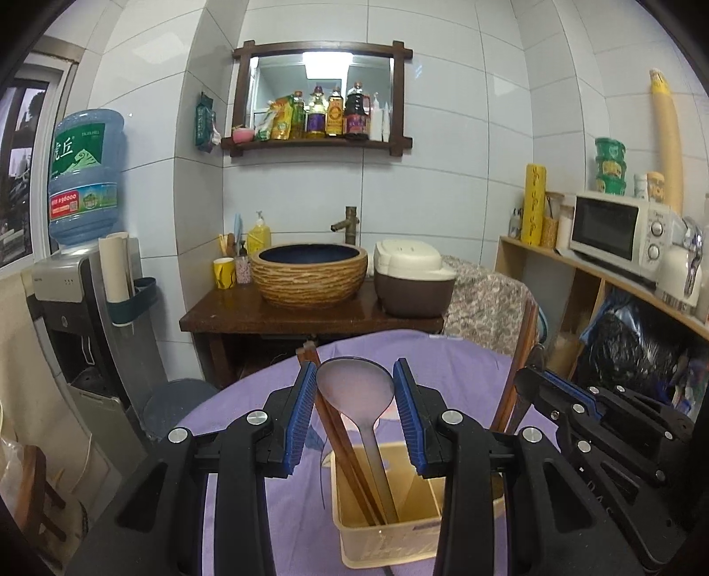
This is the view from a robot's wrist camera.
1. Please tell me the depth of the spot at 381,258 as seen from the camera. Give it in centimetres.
Its depth is about 72.9 cm.
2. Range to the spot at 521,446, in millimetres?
Maybe 58 mm.
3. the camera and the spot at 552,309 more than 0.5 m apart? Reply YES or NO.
YES.
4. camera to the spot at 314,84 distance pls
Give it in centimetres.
Close to 87.8 cm.
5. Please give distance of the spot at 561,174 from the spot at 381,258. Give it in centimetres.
Roughly 99.0 cm.
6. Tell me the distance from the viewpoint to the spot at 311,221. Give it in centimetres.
About 108.2 cm from the camera.
